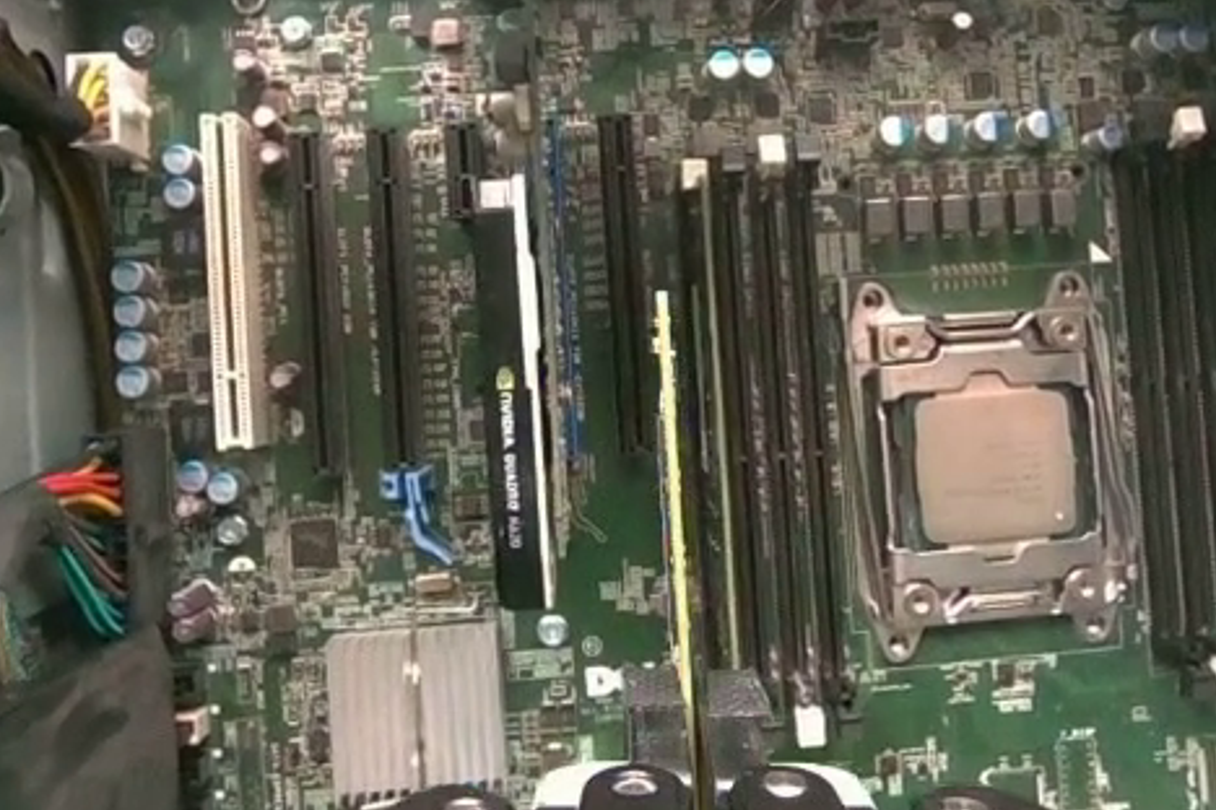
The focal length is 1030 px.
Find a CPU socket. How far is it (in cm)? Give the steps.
Location: (978, 421)
Endpoints: (966, 314), (998, 619)
Apparent size = √((998 - 966)² + (619 - 314)²) = 307 px
Actual size ≈ 8.3 cm
Distance from the camera = focal length · actual size / apparent size = 1030 · 8.3 / 307 = 27.8 cm
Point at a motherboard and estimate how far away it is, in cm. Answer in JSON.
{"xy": [973, 525], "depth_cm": 27.6}
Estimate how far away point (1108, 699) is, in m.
0.283
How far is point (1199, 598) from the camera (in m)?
0.281
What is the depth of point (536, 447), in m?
0.207
